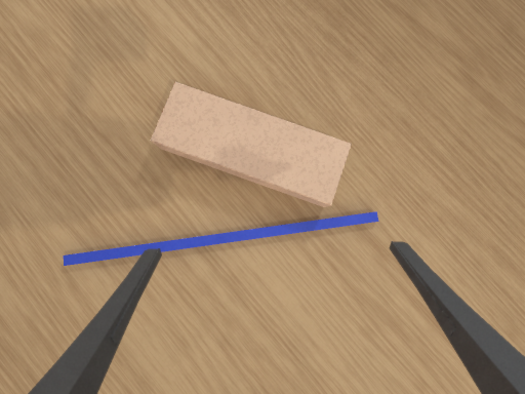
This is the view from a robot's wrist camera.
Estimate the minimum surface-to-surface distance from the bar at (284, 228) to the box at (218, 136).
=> 0.010 meters
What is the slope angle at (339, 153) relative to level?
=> 0°
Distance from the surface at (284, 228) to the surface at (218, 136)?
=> 0.093 meters
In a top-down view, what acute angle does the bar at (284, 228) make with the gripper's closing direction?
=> 6°
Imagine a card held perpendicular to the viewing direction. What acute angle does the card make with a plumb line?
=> 84°
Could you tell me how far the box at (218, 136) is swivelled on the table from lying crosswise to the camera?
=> 20°
